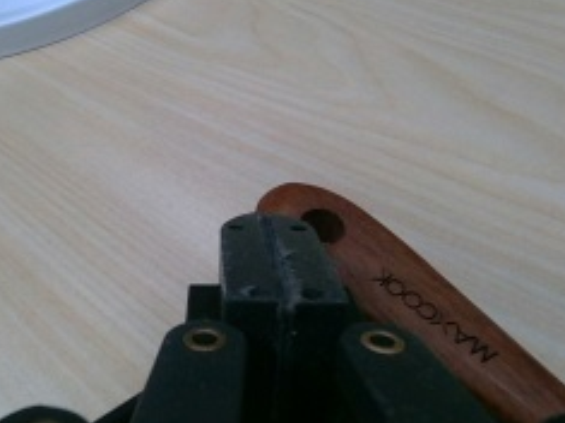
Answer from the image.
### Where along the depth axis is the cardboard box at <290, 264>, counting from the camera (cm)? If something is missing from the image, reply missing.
missing

### How far from the camera would you say the handle at <424, 299> is (cm)? If something is missing from the image, reply missing.
8.8

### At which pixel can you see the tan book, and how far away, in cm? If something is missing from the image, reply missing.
missing

